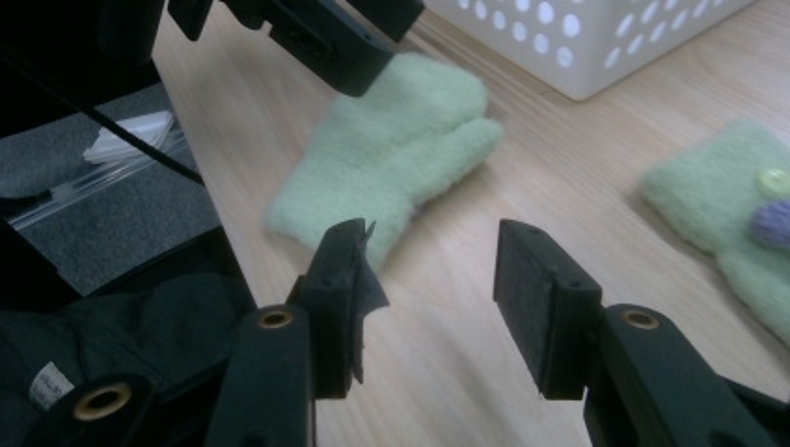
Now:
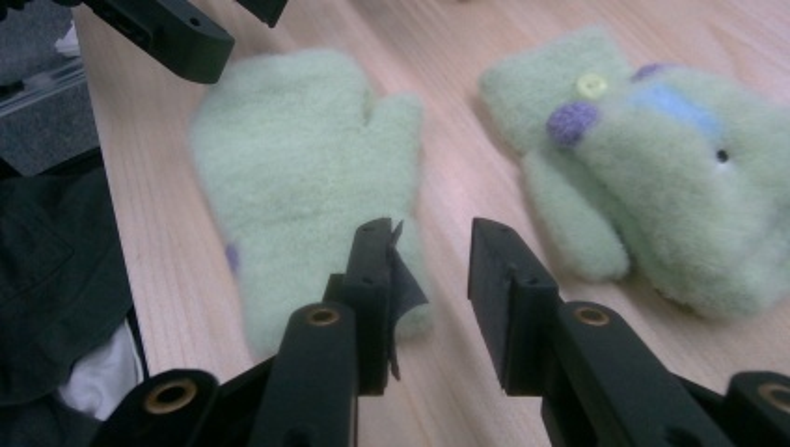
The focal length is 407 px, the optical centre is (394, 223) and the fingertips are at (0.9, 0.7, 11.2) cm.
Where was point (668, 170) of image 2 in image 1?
out of view
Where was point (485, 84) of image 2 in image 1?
[652, 185]
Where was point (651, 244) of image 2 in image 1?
out of view
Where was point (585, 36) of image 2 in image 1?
[747, 131]
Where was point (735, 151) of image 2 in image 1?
out of view
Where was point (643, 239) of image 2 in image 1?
out of view
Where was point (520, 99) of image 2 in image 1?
[703, 199]
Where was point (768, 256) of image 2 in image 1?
out of view
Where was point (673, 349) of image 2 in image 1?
out of view
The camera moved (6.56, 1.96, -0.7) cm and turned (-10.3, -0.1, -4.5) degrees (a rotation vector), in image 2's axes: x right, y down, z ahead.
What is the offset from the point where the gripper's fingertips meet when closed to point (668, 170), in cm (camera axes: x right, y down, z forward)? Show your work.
Same point in image 1: out of view, so can't triangulate
Depth by eye: about 11.3 cm
Right of the camera = (x - centre x) * depth / focal length = (668 - 394) * 11.3 / 407 = 7.6 cm
Down from the camera = (y - centre y) * depth / focal length = (170 - 223) * 11.3 / 407 = -1.5 cm
Offset = (right, down, depth) - fingertips = (7.6, -1.5, 11.3) - (0.9, 0.7, 11.2) = (6.7, -2.2, 0.1) cm
Between the fingers? no
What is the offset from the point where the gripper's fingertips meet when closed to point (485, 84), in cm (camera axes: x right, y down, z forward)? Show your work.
Same point in image 1: (652, 185)
Lens distortion: small
Without the rotation = (652, 185) rotated by (10.3, 0.1, 4.5) degrees = (666, 131)
Shift in x = 666 - 485 = 181 px
Pixels from centre = 666 - 394 = 272 px
Depth = (focal length * move right - pixels from centre * move ahead) / shift = (407 * 6.56 - 272 * (-0.7)) / 181 = (2669.92 - (-190.4)) / 181 = 2860.32 / 181 = 15.8 cm
Right of the camera = (x - centre x) * depth / focal length = (485 - 394) * 15.8 / 407 = 3.5 cm
Down from the camera = (y - centre y) * depth / focal length = (84 - 223) * 15.8 / 407 = -5.4 cm
Offset = (right, down, depth) - fingertips = (3.5, -5.4, 15.8) - (0.9, 0.7, 11.2) = (2.6, -6.1, 4.6) cm
Between the fingers? no
